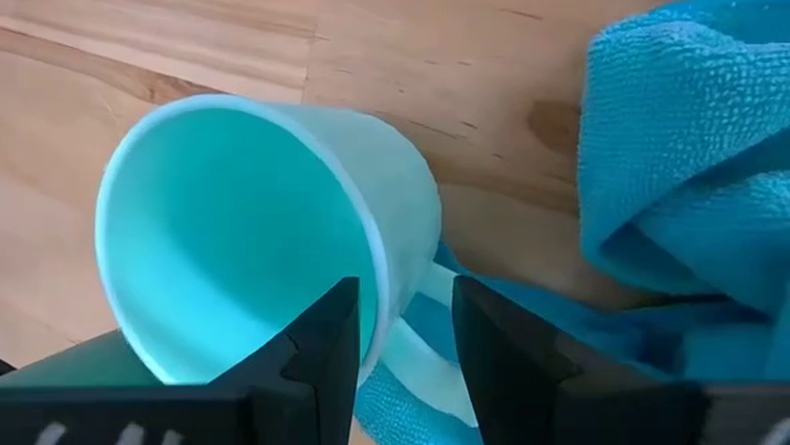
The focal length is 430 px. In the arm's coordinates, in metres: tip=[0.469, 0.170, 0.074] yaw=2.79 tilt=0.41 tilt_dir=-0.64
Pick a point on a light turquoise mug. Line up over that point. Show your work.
Light turquoise mug: at (270, 199)
Where the gripper would land: (414, 294)
Gap right in the picture ≈ -0.072 m
Gap up in the picture ≈ 0.011 m
Picture right, in the arm's axes = (cos(yaw), sin(yaw)) = (cos(2.79), sin(2.79)) = (-0.939, 0.344)
Picture up, in the arm's axes = (-sin(yaw), cos(yaw)) = (-0.344, -0.939)
Move = gap right × picture right + gap up × picture up = -0.072 × (-0.939, 0.344) + 0.011 × (-0.344, -0.939) = (0.064, -0.035) m
Goal = tip + move = (0.469, 0.170) + (0.064, -0.035) = (0.533, 0.135) m
Length of the move = √(0.064² + (-0.035)²) = 0.073 m
Lined up already (within 0.02 m)? 0.073 ≥ 0.02, so no
